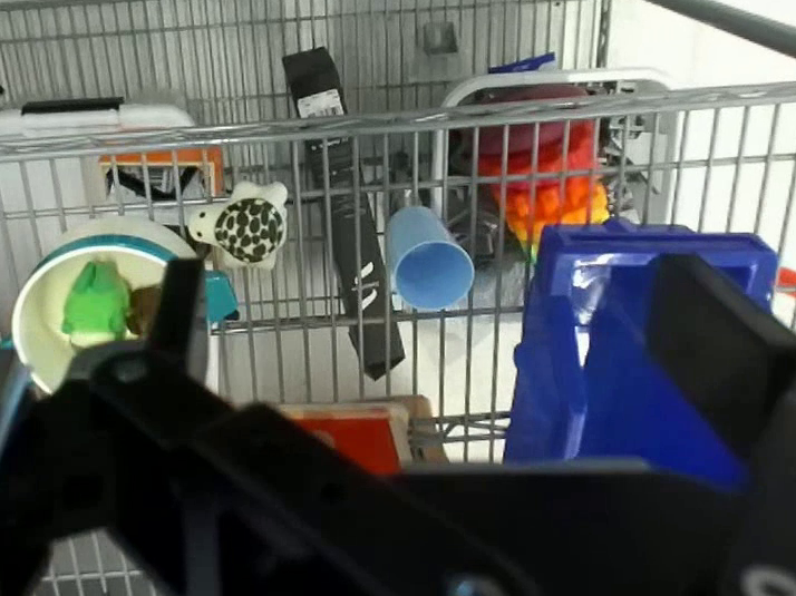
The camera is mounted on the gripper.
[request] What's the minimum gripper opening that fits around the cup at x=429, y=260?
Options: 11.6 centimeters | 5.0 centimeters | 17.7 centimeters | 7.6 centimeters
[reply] 5.0 centimeters
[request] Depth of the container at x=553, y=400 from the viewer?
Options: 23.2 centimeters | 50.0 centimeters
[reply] 50.0 centimeters
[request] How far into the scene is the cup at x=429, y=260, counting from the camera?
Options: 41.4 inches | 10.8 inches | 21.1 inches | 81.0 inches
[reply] 21.1 inches
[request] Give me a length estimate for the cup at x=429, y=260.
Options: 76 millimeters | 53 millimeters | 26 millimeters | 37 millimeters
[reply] 76 millimeters
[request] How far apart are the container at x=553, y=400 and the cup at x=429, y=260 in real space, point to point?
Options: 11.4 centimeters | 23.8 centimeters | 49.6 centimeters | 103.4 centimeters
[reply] 11.4 centimeters
